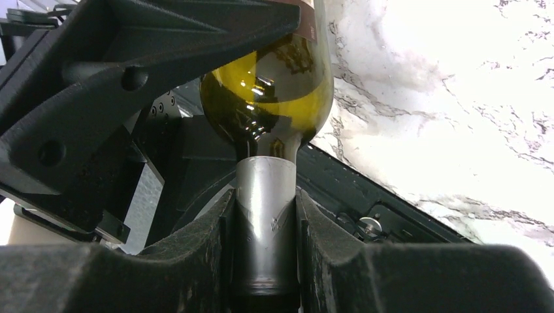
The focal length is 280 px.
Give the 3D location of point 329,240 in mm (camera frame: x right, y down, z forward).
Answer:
(14, 23, 79)

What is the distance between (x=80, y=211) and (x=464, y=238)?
0.322 metres

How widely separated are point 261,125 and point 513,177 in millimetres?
246

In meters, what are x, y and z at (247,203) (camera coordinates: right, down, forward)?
(-0.013, 0.019, 0.121)

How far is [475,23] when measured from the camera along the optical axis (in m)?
0.228

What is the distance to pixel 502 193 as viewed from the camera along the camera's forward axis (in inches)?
9.98

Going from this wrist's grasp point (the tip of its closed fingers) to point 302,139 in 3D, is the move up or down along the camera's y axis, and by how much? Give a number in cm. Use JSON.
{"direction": "up", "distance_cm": 2.8}

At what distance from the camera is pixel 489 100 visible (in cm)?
23.8

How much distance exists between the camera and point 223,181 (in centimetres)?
17.4

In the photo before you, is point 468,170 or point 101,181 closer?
point 101,181

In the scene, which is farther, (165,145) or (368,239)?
(368,239)

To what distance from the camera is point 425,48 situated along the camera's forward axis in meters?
0.251

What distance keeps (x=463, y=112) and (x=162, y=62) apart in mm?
257

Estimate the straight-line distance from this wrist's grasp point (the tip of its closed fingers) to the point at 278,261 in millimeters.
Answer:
44

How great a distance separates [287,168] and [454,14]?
8.53 inches

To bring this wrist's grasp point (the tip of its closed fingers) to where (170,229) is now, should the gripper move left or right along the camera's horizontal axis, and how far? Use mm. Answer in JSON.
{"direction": "left", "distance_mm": 56}

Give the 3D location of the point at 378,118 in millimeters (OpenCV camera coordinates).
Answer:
(103, -41, 290)

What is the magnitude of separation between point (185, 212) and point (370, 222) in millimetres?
229

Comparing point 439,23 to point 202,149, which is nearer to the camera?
point 202,149

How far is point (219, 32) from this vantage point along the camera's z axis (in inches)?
4.52

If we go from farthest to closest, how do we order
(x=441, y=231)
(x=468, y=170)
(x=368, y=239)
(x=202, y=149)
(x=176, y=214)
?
(x=368, y=239) > (x=441, y=231) > (x=468, y=170) > (x=202, y=149) > (x=176, y=214)

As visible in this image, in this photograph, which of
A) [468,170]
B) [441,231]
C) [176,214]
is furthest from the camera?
[441,231]

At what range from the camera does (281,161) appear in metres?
0.127

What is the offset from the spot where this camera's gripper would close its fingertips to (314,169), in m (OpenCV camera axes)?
(0.049, -0.005, 0.198)

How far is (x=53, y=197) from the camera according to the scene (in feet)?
0.309

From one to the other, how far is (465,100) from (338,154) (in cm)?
13.1

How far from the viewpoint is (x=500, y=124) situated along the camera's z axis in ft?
0.785
